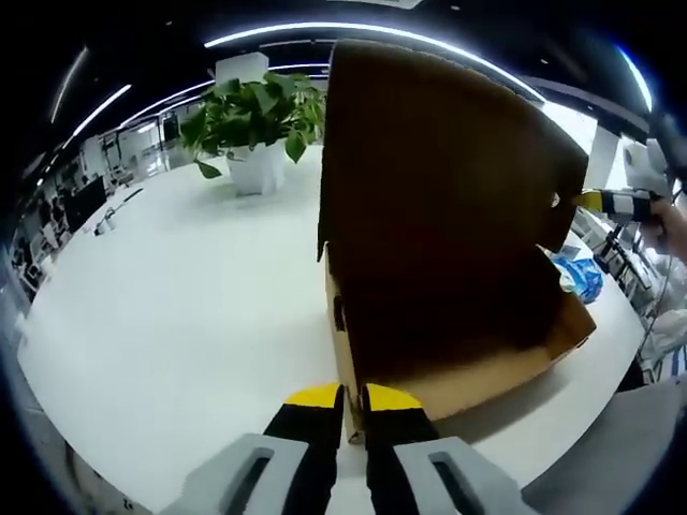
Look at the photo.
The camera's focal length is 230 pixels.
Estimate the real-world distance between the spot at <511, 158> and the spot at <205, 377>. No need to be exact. 38 cm.
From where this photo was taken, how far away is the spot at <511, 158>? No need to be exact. 16 cm.
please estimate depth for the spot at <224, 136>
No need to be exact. 31 cm.
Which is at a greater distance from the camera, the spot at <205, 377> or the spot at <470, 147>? The spot at <205, 377>.
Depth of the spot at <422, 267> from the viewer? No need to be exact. 23 cm.
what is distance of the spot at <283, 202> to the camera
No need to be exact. 45 cm.
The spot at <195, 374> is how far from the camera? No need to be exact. 18 cm.
